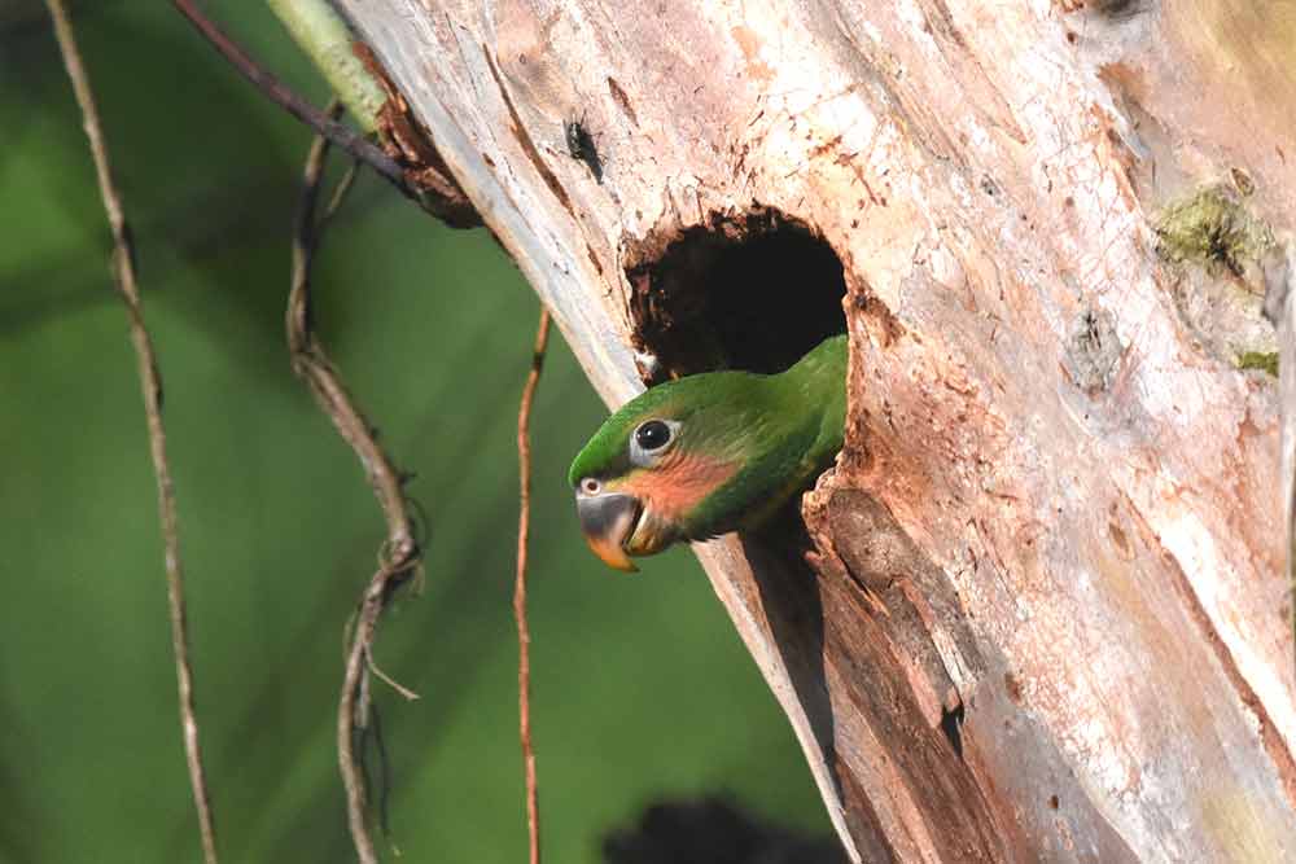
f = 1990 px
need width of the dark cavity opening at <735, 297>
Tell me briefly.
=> The span of the dark cavity opening at <735, 297> from edge to edge is 5.0 centimeters.
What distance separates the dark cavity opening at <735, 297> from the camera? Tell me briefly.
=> Looking through the camera, the dark cavity opening at <735, 297> is about 48.0 centimeters away.
